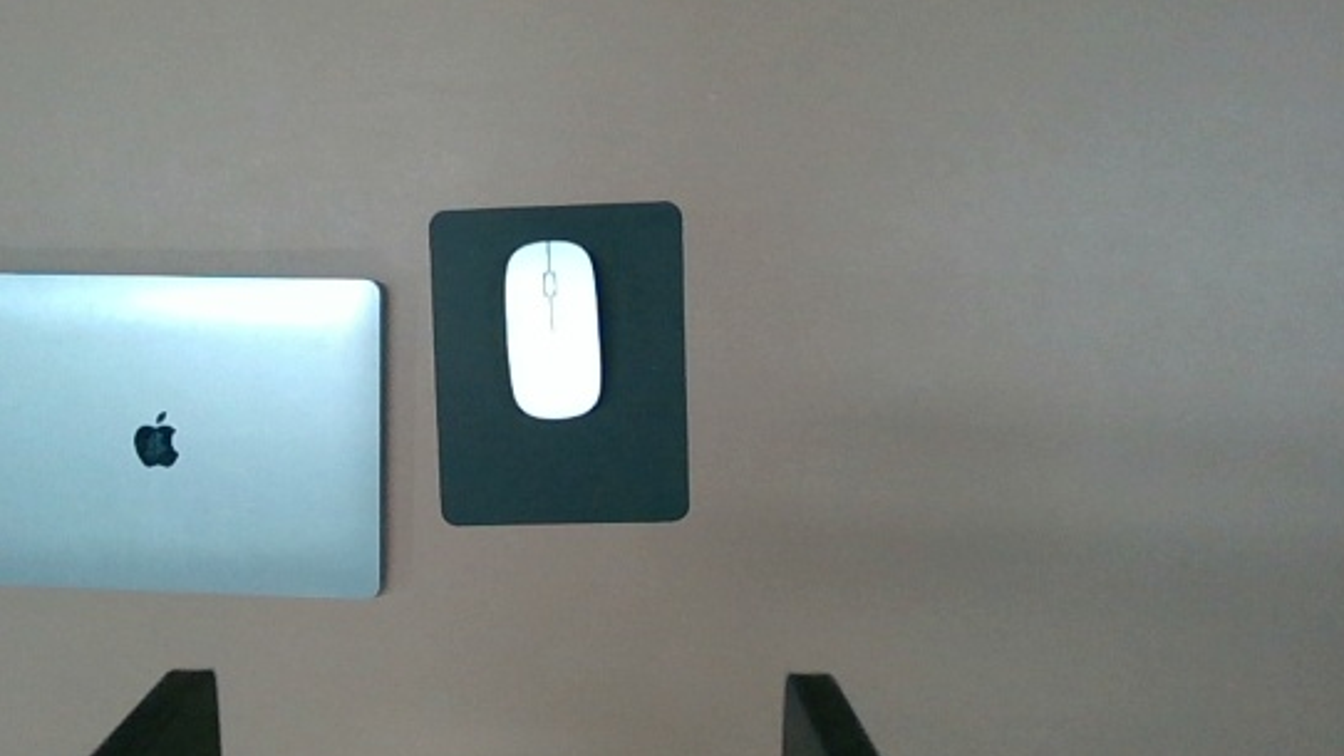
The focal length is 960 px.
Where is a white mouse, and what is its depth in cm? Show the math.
Position in the image: (549, 281)
Endpoints: (547, 241), (558, 416)
Size in the image = √((558 - 547)² + (416 - 241)²) = 175 px
Physical size ≈ 11.3 cm
Depth = focal length · physical size / size in the image = 960 · 11.3 / 175 = 62.0 cm
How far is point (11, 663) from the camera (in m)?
0.659
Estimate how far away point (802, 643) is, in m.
0.635
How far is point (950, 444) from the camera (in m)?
0.621
